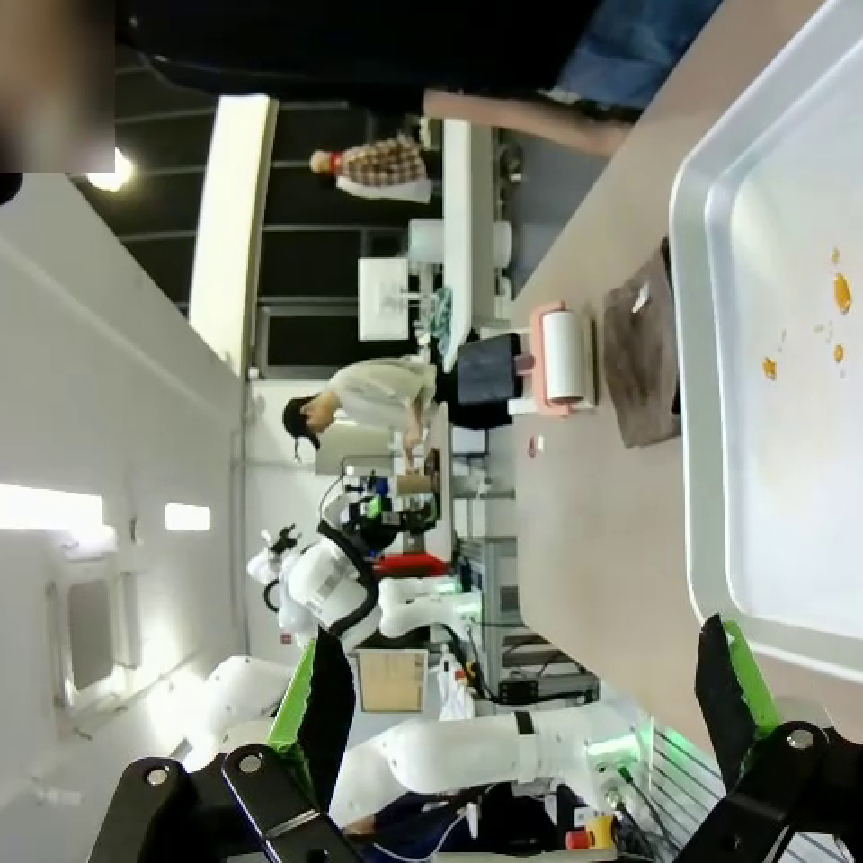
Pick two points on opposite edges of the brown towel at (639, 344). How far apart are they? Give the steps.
True size ≈ 16.4 cm
Endpoints: (636, 275), (644, 444)
Size in pixels = √((644 − 636)² + (444 − 275)²) = 169 px
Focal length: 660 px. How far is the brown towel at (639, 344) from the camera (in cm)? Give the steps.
Distance from the camera = focal length × true size / size in pixels = 660 × 16.4 / 169 = 64.0 cm
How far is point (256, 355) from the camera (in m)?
5.81
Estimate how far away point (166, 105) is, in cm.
528.9
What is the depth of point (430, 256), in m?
4.89
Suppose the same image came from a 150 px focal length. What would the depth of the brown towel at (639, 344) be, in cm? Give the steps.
Distance from the camera = focal length × true size / size in pixels = 150 × 16.4 / 169 = 14.6 cm
